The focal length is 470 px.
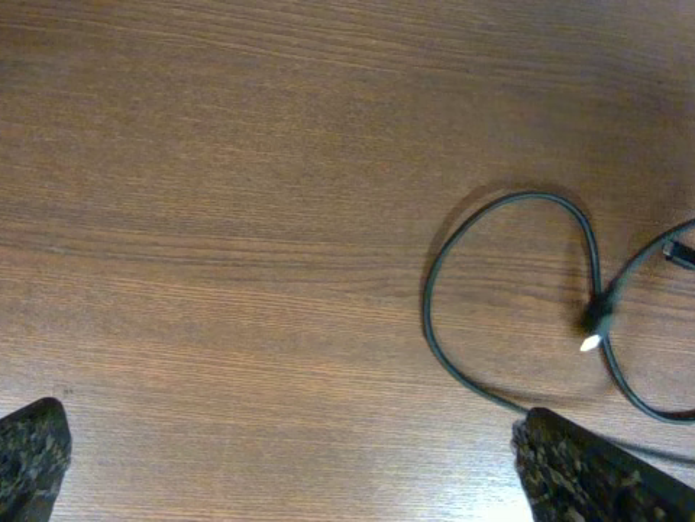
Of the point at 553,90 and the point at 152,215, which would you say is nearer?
the point at 152,215

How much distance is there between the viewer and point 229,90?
346 mm

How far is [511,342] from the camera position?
1.198ft

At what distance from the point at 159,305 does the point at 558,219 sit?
307 millimetres

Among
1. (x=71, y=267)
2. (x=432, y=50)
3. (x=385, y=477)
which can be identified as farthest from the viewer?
(x=432, y=50)

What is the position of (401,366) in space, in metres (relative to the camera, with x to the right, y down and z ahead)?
(0.039, 0.077, 0.352)

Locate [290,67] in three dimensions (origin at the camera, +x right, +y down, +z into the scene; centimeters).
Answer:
(-4.4, -14.6, 35.3)

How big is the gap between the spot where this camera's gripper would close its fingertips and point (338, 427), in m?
0.263

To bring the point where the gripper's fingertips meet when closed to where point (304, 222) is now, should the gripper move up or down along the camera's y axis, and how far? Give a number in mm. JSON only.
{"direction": "up", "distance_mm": 62}

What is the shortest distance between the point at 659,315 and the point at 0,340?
0.492 meters

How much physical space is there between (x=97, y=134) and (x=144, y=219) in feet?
0.238

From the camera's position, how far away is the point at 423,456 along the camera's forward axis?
35.1cm

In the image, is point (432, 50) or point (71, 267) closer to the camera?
point (71, 267)

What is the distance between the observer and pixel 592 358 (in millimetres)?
374

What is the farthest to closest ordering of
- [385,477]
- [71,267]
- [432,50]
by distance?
[432,50] > [385,477] > [71,267]

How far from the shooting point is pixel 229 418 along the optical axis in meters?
0.332

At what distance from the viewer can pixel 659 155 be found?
39.1cm

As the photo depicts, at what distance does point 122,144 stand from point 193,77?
2.86 inches

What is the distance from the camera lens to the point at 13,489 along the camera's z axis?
0.236 feet

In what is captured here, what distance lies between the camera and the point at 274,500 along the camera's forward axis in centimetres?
33.4

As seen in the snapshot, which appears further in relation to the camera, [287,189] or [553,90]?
[553,90]

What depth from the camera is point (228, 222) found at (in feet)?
1.116

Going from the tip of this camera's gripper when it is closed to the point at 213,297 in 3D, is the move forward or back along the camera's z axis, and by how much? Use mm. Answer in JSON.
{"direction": "forward", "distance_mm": 241}

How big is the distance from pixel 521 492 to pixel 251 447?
0.669ft

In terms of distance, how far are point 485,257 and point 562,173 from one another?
0.297 ft

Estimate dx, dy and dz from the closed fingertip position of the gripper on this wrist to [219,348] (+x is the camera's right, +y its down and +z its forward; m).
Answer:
(-0.083, 0.030, 0.239)

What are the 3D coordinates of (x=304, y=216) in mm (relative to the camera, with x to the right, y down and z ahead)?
(-32, -33, 348)
